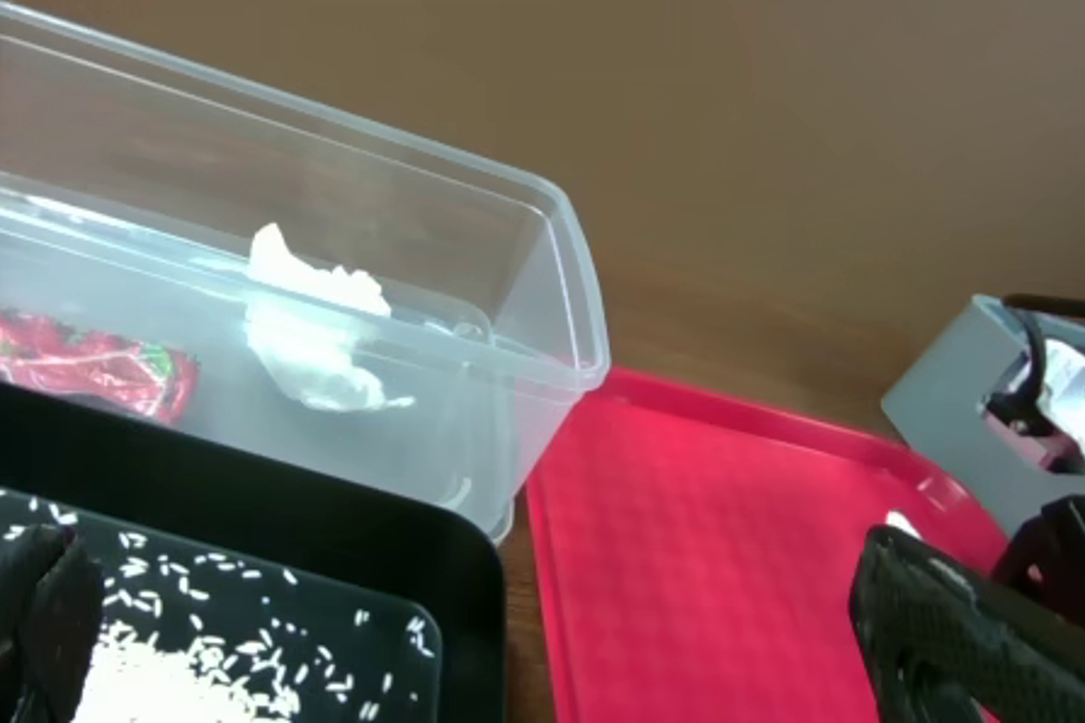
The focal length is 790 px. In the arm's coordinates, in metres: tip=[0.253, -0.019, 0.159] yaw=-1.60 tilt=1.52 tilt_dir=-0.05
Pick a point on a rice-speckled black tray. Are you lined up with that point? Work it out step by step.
Rice-speckled black tray: at (222, 510)
Where the gripper would land if lowered straight down: below the picture
Offset right in the picture ≈ -0.042 m
Offset up in the picture ≈ 0.139 m
Picture right, in the arm's axes = (cos(yaw), sin(yaw)) = (cos(-1.60), sin(-1.60)) = (-0.029, -1.000)
Picture up, in the arm's axes = (-sin(yaw), cos(yaw)) = (1.000, -0.029)
Move = offset right * picture right + offset up * picture up = -0.042 * (-0.029, -1.000) + 0.139 * (1.000, -0.029) = (0.140, 0.038) m
New position = tip + move = (0.253, -0.019) + (0.140, 0.038) = (0.393, 0.019) m
Distance to move = sqrt(0.140^2 + 0.038^2) = 0.145 m
Lined up (within 0.02 m)? 0.145 >= 0.02, so no
